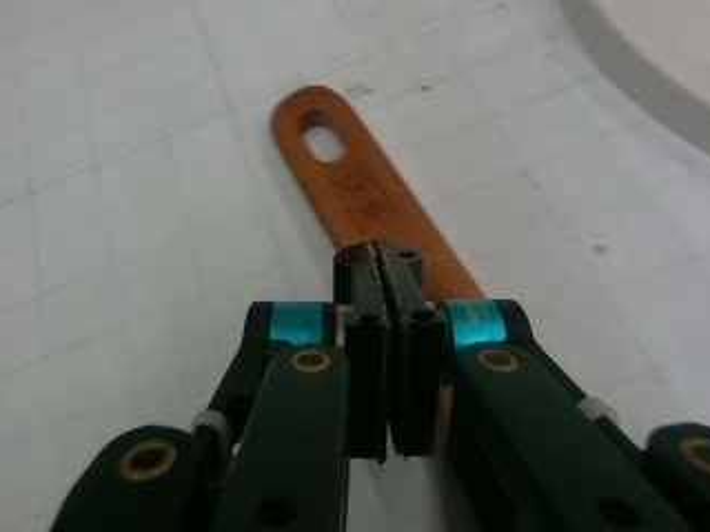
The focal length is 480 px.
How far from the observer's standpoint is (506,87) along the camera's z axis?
0.480 ft

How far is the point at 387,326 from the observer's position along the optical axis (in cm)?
7.2

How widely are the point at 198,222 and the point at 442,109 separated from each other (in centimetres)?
8.0

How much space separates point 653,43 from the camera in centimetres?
13.4

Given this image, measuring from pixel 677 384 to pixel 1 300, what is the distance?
0.591 ft

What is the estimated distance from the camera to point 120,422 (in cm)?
12.0

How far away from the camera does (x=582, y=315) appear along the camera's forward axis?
4.67 inches

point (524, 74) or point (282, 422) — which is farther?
point (524, 74)

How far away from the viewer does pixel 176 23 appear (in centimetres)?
17.4

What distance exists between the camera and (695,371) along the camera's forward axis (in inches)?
4.38

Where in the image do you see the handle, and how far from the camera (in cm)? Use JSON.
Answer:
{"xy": [349, 167], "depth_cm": 13.8}

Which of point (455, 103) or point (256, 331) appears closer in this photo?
point (256, 331)

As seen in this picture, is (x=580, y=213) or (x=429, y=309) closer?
(x=429, y=309)

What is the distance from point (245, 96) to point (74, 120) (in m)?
0.06

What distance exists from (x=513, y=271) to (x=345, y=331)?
6.7 centimetres

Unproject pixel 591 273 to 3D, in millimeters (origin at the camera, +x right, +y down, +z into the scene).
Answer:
(58, 2, 122)

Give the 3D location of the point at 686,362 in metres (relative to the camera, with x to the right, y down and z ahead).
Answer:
(0.074, 0.022, 0.112)

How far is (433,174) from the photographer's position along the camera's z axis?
0.14m
